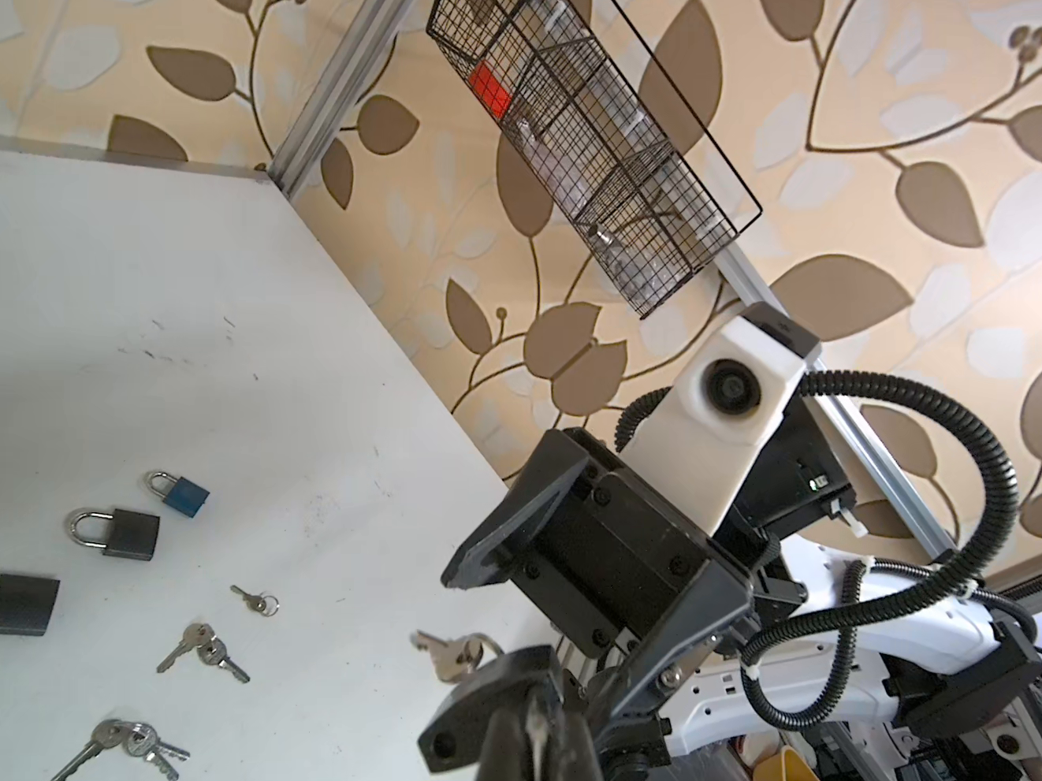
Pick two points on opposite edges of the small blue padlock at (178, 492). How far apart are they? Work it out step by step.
Actual size ~ 4.7 cm
Opposite edges: (147, 476), (201, 505)
Size in pixels = sqrt((201 - 147)**2 + (505 - 476)**2) = 61 px
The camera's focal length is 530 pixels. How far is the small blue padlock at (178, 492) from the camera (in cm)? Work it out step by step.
Distance = focal length * actual size / size in pixels = 530 * 4.7 / 61 = 40.8 cm
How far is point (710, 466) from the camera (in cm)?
21.1
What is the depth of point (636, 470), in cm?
23.4
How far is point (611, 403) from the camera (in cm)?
75.6
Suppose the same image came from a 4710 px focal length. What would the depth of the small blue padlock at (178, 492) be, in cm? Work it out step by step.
Distance = focal length * actual size / size in pixels = 4710 * 4.7 / 61 = 362.9 cm
